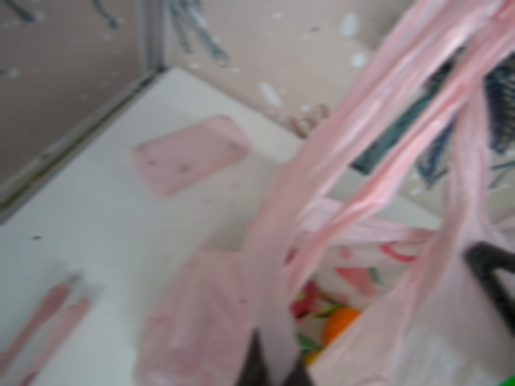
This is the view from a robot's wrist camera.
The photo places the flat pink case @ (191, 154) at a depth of 38.4 centimeters.
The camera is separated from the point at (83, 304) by 25.5 centimeters.
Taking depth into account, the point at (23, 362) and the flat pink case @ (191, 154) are 28.9 centimeters apart.
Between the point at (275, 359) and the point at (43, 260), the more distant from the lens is the point at (43, 260).
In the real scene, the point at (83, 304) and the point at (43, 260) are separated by 8.1 centimeters, point to point.
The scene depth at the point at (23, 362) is 23.0 centimeters.
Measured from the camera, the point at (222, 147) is 41.5 centimeters away.
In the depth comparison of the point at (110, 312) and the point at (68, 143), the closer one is the point at (110, 312).
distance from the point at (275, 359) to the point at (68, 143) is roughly 49.5 centimeters
